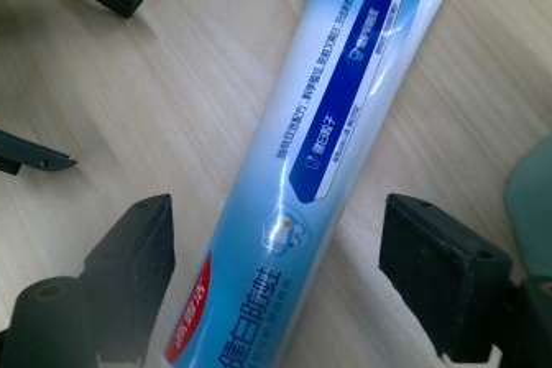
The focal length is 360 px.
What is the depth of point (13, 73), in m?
0.17
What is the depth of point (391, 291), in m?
0.14
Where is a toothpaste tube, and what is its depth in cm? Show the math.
Location: (358, 36)
Endpoints: (241, 164), (341, 210)
Size in the image = √((341 − 241)² + (210 − 164)²) = 110 px
Real size ≈ 3.9 cm
Distance from the camera = focal length × real size ÷ size in the image = 360 × 3.9 ÷ 110 = 12.8 cm
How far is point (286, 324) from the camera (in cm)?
11.6
